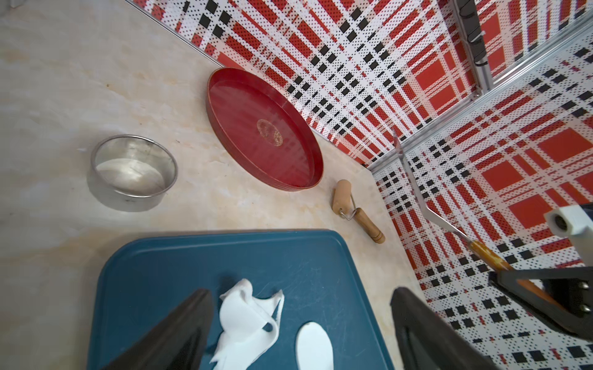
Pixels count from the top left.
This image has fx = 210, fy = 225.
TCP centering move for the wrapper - Left: 6.2 centimetres, then down: 13.1 centimetres.
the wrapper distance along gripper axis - 7.3 centimetres.
